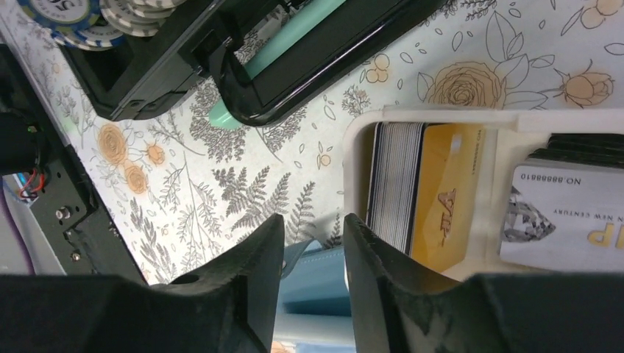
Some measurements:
(1) What lateral offset separates the white tray at 521,129 from the gripper's fingertips?
Solution: 7.8 centimetres to the right
(2) Looking at this photo, what's the depth of the white tray at 521,129?
Solution: 11.8 centimetres
